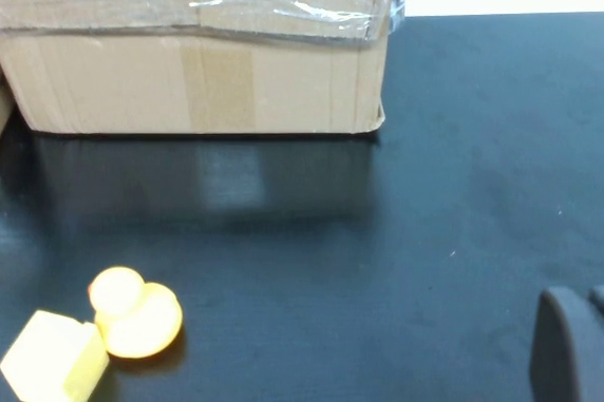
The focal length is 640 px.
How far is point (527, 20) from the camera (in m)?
0.67
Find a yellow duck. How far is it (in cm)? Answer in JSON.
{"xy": [137, 312], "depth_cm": 36.1}
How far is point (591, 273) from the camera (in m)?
0.43
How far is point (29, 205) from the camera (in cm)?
45.6
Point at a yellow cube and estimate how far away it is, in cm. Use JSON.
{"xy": [56, 362], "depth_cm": 33.3}
